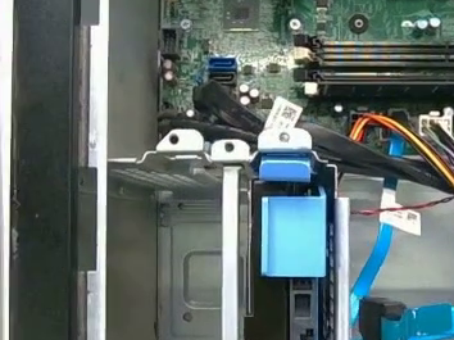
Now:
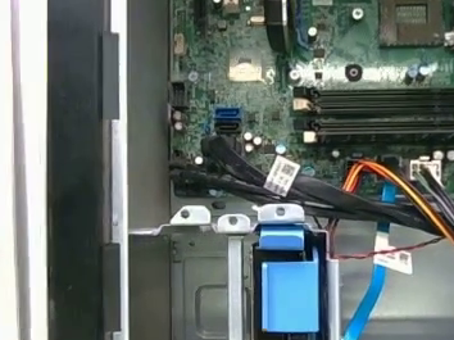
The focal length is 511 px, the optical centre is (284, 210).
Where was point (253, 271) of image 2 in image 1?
[251, 208]
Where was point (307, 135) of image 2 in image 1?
[308, 86]
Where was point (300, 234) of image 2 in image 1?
[307, 163]
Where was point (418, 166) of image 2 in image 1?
[428, 121]
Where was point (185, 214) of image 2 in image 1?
[174, 140]
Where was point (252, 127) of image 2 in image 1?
[248, 80]
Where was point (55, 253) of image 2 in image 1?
[21, 176]
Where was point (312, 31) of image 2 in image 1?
out of view
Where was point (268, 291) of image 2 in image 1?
[269, 229]
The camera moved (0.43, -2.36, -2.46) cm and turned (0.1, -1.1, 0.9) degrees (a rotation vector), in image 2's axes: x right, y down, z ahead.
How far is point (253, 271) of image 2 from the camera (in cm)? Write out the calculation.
Match in image 1: (251, 208)
Lens distortion: small
Corrected for the turn = (251, 208) rotated by (-0.1, 1.1, -0.9) degrees = (261, 209)
Disparity in y = 209 - 271 = -62 px
Pixels from centre = 209 - 210 = -1 px
Depth = (focal length × move down - pixels from centre × move ahead) / disparity = (511 × (-2.36) - (-1) × (-2.46)) / (-62) = (-1205.96 - 2.46) / (-62) = -1208.42 / (-62) = 19.5 cm
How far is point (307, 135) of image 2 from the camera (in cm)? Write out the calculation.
Match in image 1: (308, 86)
Lens distortion: small
Corrected for the turn = (308, 86) rotated by (-0.1, 1.1, -0.9) degrees = (316, 86)
Disparity in y = 86 - 135 = -49 px
Pixels from centre = 86 - 210 = -124 px
Depth = (focal length × move down - pixels from centre × move ahead) / disparity = (511 × (-2.36) - (-124) × (-2.46)) / (-49) = (-1205.96 - 305.04) / (-49) = -1511 / (-49) = 30.8 cm
